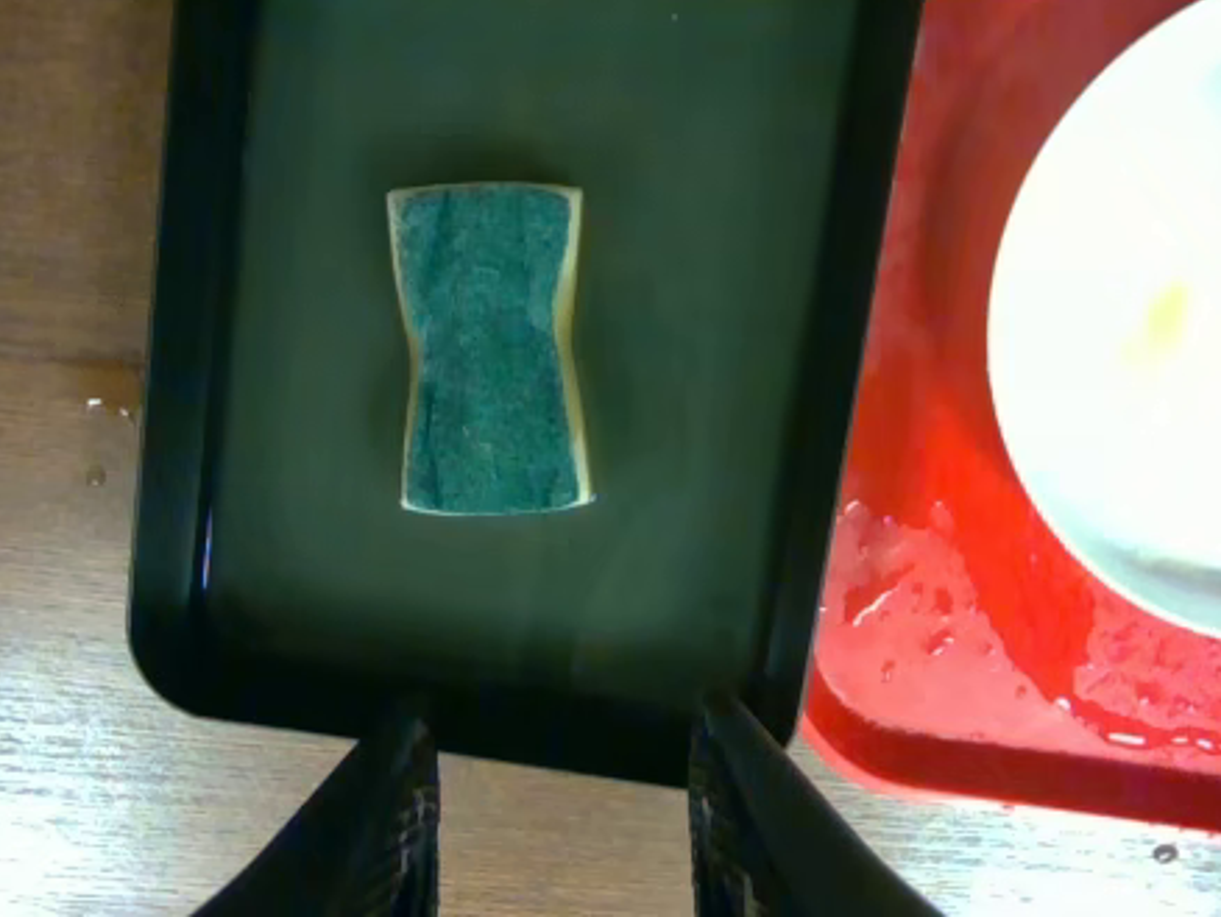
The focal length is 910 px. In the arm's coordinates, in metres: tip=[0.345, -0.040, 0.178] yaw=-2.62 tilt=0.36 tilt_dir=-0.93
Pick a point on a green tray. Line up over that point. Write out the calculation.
Green tray: pixel (193, 333)
Going straight down, the gripper lands at: (596, 478)
Gap right in the picture ≈ -0.116 m
Gap up in the picture ≈ 0.041 m
Picture right, in the arm's axes = (cos(yaw), sin(yaw)) = (cos(-2.62), sin(-2.62)) = (-0.867, -0.498)
Picture up, in the arm's axes = (-sin(yaw), cos(yaw)) = (0.498, -0.867)
Move = gap right × picture right + gap up × picture up = -0.116 × (-0.867, -0.498) + 0.041 × (0.498, -0.867) = (0.121, 0.022) m
Target = tip + move = (0.345, -0.040) + (0.121, 0.022) = (0.466, -0.018) m
Distance to move = √(0.121² + 0.022²) = 0.123 m
Lined up already (within 0.02 m)? 0.123 ≥ 0.02, so no
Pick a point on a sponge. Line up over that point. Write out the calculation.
Sponge: pixel (489, 344)
Going straight down, the gripper lands at: (596, 478)
Gap right in the picture ≈ -0.030 m
Gap up in the picture ≈ 0.039 m
Picture right, in the arm's axes = (cos(yaw), sin(yaw)) = (cos(-2.62), sin(-2.62)) = (-0.867, -0.498)
Picture up, in the arm's axes = (-sin(yaw), cos(yaw)) = (0.498, -0.867)
Move = gap right × picture right + gap up × picture up = -0.030 × (-0.867, -0.498) + 0.039 × (0.498, -0.867) = (0.045, -0.019) m
Target = tip + move = (0.345, -0.040) + (0.045, -0.019) = (0.390, -0.059) m
Distance to move = √(0.045² + (-0.019)²) = 0.049 m
Lined up already (within 0.02 m)? 0.049 ≥ 0.02, so no
